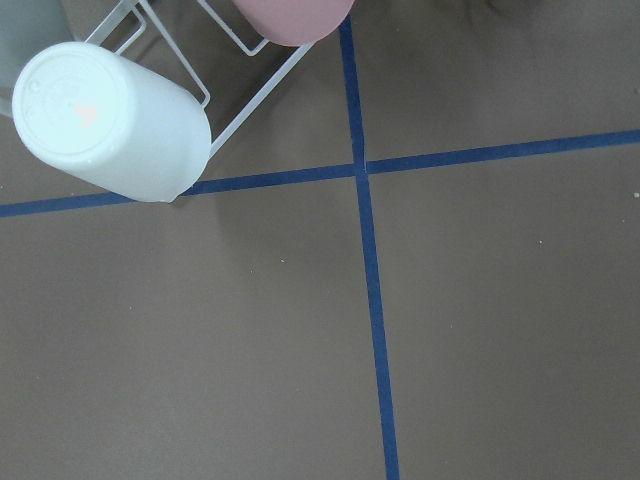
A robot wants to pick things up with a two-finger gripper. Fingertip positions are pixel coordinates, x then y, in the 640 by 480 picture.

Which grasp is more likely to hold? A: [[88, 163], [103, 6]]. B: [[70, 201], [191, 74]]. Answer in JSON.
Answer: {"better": "B", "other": "finger_hits_object"}

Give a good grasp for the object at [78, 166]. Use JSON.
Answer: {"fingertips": [[83, 201], [151, 48]]}

